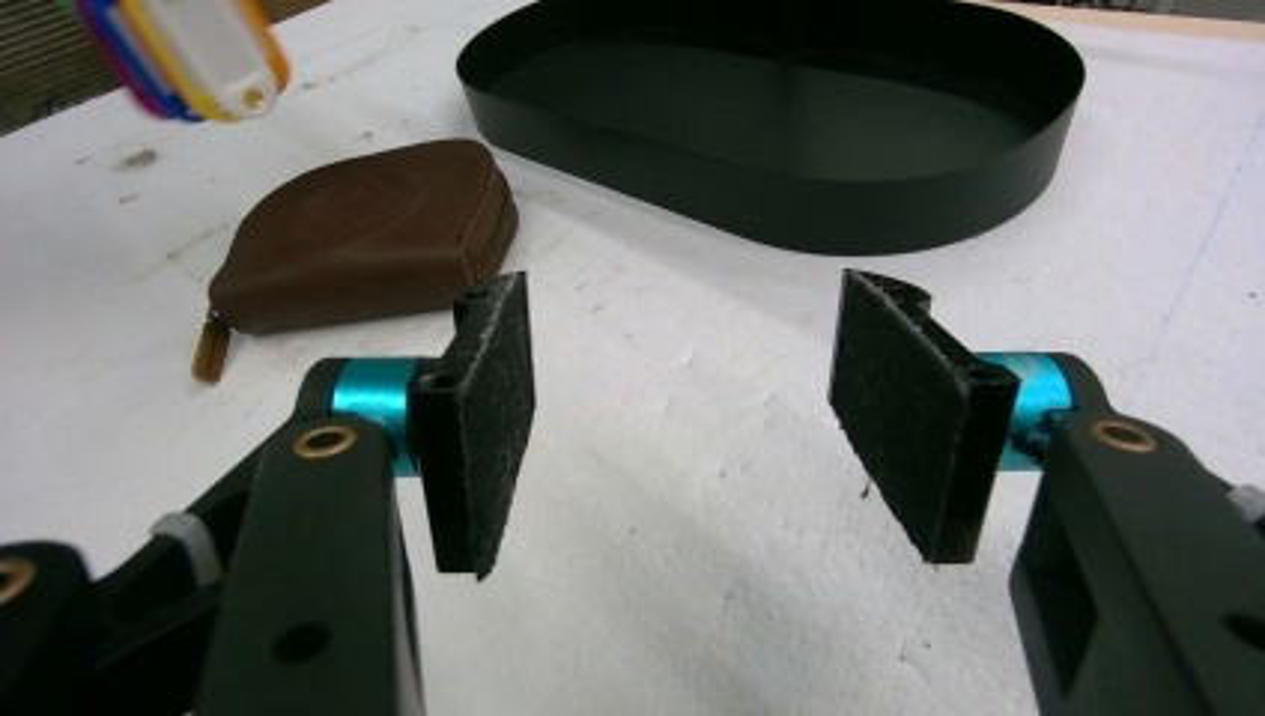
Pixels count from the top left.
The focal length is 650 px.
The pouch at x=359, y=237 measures 109 millimetres across.
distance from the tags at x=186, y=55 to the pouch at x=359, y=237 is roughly 74 millimetres
